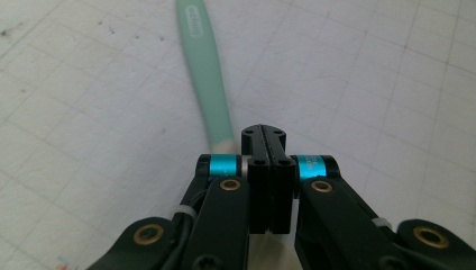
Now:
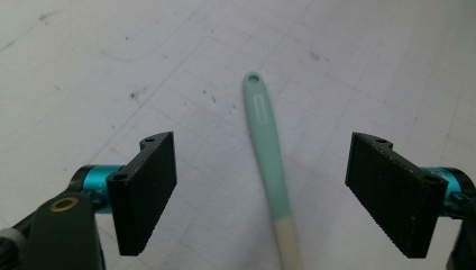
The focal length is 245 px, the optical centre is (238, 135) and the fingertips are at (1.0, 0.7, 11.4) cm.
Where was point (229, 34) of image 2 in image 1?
out of view
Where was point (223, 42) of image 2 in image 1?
out of view
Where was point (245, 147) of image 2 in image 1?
[147, 81]
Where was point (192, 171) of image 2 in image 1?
[77, 115]
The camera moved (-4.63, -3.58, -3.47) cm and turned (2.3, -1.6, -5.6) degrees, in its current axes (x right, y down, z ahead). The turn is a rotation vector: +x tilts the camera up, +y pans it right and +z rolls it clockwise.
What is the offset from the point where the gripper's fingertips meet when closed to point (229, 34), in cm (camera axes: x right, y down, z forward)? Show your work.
Match in image 1: out of view, so can't triangulate
Depth ~ 20.8 cm
Right of the camera = (x - centre x) * depth / focal length = (229 - 238) * 20.8 / 245 = -0.8 cm
Down from the camera = (y - centre y) * depth / focal length = (34 - 135) * 20.8 / 245 = -8.6 cm
Offset = (right, down, depth) - fingertips = (-0.8, -8.6, 20.8) - (1.0, 0.7, 11.4) = (-1.8, -9.3, 9.4) cm
Between the fingers? no
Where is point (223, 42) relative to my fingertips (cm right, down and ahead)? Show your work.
Match in image 1: out of view, so can't triangulate
Depth ~ 20.4 cm
Right of the camera = (x - centre x) * depth / focal length = (223 - 238) * 20.4 / 245 = -1.2 cm
Down from the camera = (y - centre y) * depth / focal length = (42 - 135) * 20.4 / 245 = -7.7 cm
Offset = (right, down, depth) - fingertips = (-1.2, -7.7, 20.4) - (1.0, 0.7, 11.4) = (-2.2, -8.4, 9.0) cm
Between the fingers? no
